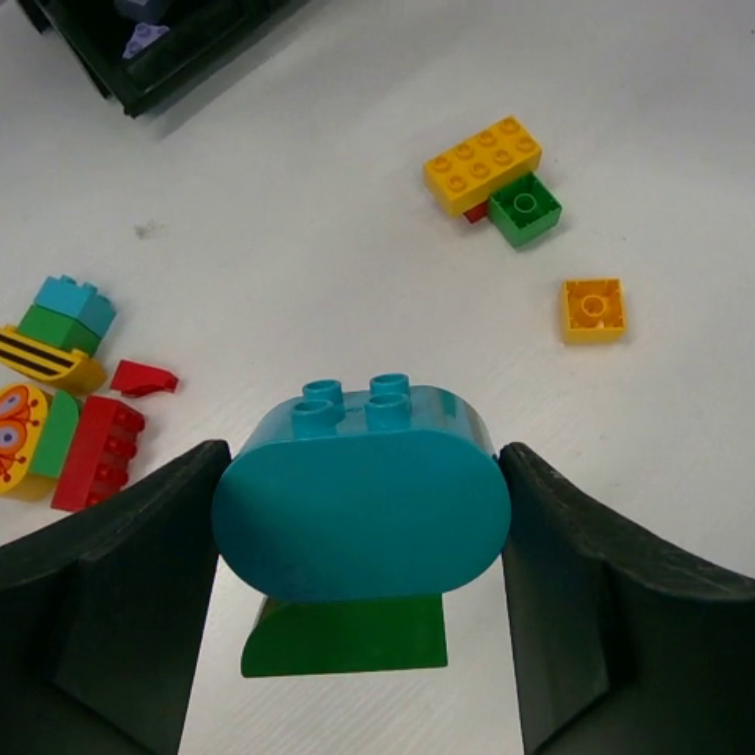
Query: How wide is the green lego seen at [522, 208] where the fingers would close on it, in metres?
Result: Something like 0.036 metres.
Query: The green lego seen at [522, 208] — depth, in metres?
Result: Roughly 0.374 metres.
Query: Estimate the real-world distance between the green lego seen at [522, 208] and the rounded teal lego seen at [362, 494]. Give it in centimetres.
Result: Around 29.7 centimetres, point to point.
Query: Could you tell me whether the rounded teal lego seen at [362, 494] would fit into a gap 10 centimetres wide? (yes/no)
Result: yes
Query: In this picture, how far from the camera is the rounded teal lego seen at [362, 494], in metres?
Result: It's 0.123 metres away.
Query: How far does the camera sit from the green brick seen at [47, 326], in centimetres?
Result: I'd estimate 35.2 centimetres.
